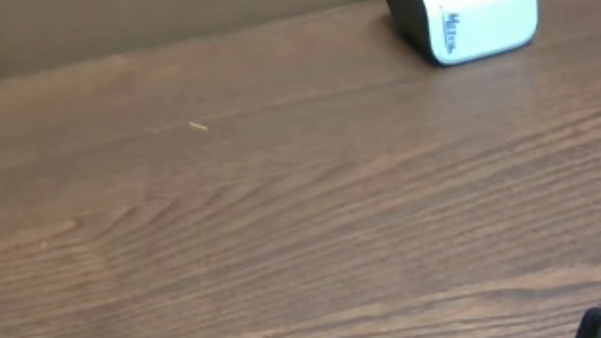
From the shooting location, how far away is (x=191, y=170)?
427mm

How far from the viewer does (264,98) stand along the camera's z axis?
49.7 centimetres

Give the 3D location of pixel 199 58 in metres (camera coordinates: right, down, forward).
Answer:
(-0.096, -0.104, 0.574)

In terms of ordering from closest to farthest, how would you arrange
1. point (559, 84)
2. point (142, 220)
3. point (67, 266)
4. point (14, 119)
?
point (67, 266), point (142, 220), point (559, 84), point (14, 119)

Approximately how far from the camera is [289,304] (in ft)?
1.059

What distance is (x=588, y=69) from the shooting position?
472 mm

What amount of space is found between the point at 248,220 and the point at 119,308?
0.302ft

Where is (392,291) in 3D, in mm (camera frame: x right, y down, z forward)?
(45, 61, 323)

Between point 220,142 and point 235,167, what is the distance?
3.6cm

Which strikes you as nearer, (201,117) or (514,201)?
(514,201)

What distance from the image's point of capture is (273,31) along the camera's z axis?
23.62 inches

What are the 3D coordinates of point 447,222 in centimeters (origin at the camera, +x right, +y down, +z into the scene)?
(8.0, 2.9, 35.9)

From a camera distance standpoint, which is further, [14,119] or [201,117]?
[14,119]

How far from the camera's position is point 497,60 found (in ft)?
1.638

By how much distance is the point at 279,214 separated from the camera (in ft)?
1.246

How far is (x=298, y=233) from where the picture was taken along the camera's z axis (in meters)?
0.364

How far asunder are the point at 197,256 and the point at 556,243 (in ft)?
0.631

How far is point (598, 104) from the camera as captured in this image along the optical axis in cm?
43.5

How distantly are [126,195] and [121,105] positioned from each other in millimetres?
130

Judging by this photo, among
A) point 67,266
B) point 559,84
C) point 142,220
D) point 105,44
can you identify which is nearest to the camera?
point 67,266

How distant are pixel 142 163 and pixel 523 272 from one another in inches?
10.20

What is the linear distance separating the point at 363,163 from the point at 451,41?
14.3 centimetres

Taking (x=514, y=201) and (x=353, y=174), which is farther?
(x=353, y=174)
